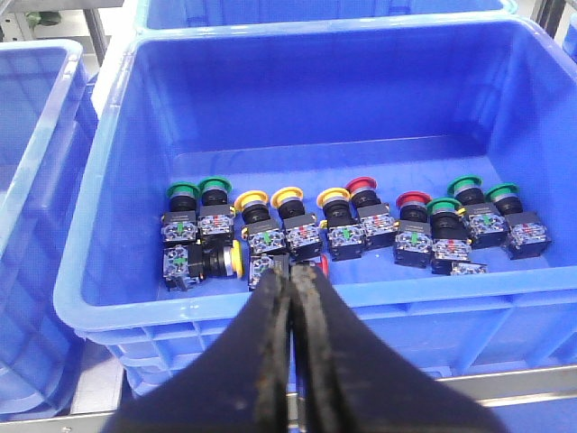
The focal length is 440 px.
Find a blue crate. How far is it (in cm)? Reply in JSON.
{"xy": [47, 112], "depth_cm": 37.4}
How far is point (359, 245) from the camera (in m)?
0.45
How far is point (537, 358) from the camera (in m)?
0.36
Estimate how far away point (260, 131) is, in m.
0.54
